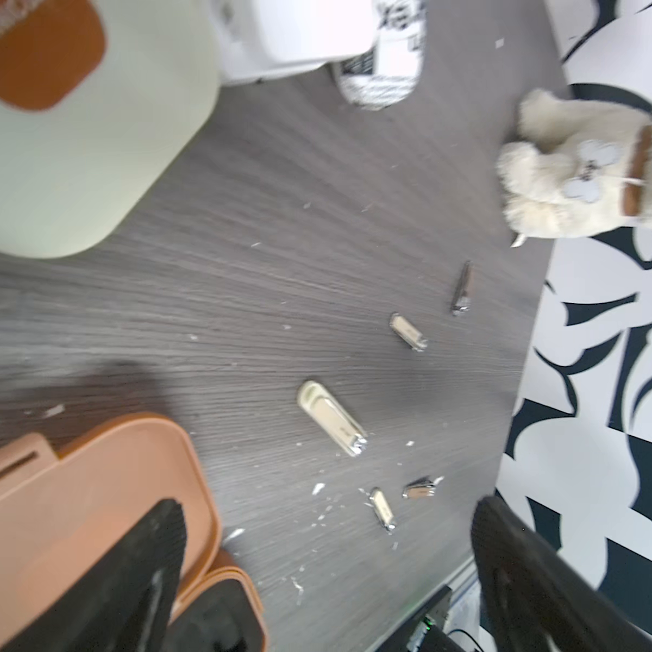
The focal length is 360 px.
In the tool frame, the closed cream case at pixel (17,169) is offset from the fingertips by 8.6 cm to the left, 7.6 cm up and 4.7 cm forward.
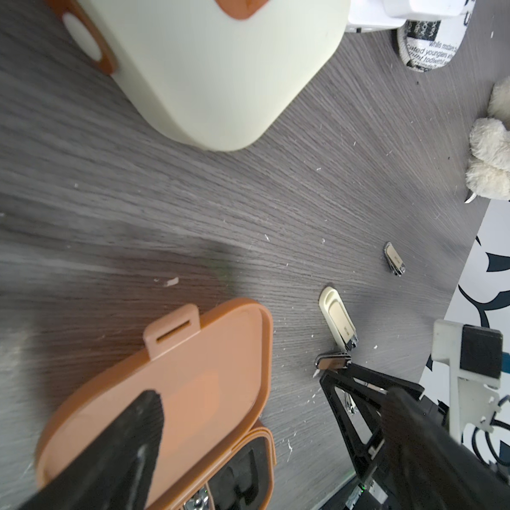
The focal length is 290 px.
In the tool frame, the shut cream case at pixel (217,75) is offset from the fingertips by 1.6 cm to the left, 9.3 cm up and 4.5 cm forward.
